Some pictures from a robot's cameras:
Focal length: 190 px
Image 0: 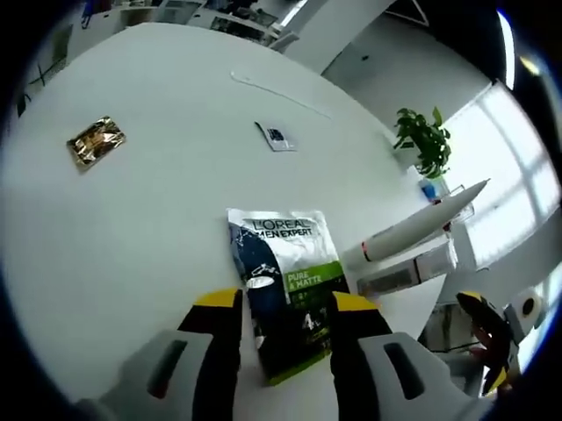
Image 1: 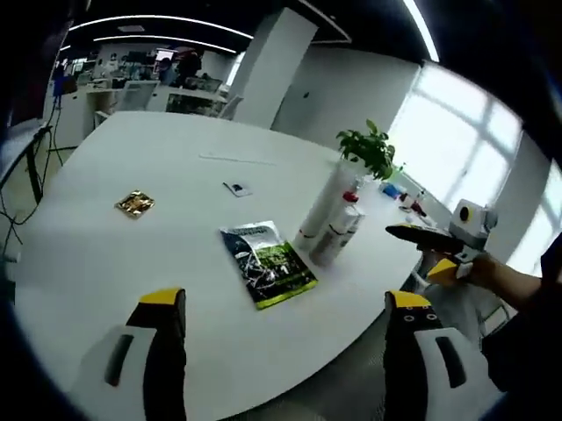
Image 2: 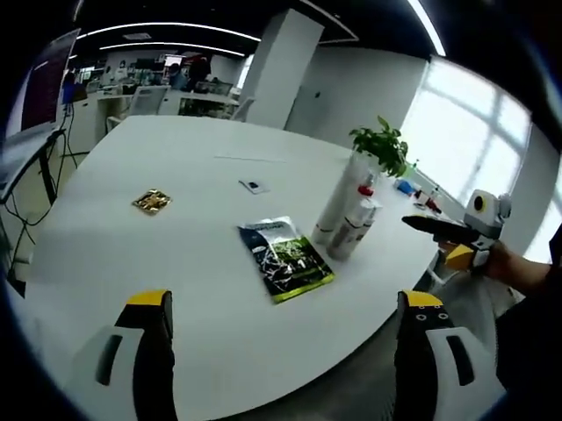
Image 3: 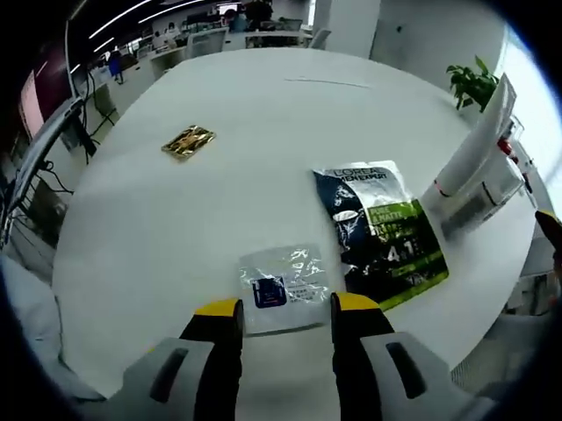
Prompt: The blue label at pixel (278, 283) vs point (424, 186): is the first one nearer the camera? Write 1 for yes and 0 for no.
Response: 1

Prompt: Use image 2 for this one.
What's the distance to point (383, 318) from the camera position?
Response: About 24.3 cm from the camera.

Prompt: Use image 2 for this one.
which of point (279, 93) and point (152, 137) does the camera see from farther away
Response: It's point (279, 93).

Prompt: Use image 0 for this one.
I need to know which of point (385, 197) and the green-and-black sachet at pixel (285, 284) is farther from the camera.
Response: Farther: point (385, 197)

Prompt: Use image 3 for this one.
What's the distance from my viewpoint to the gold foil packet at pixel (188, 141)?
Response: Approximately 22.1 cm.

